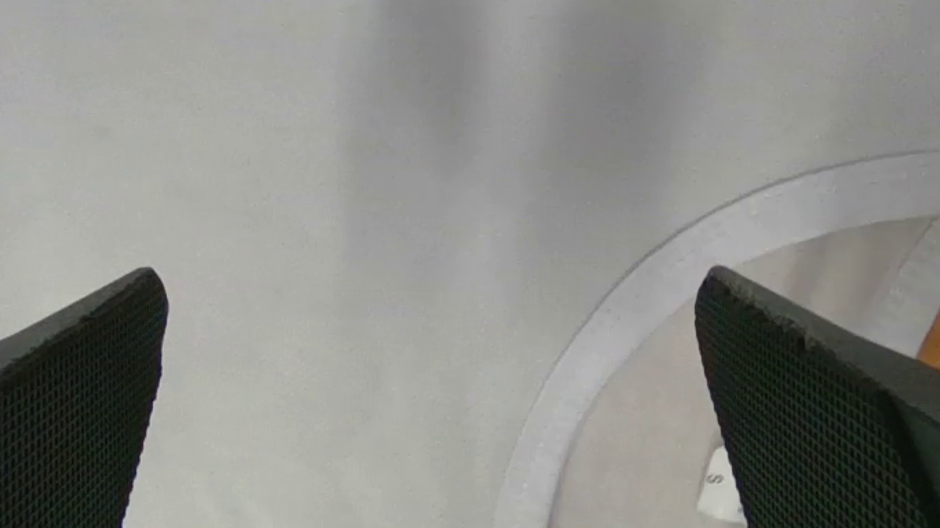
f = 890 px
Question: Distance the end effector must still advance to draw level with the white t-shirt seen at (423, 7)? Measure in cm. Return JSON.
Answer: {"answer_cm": 7.9}

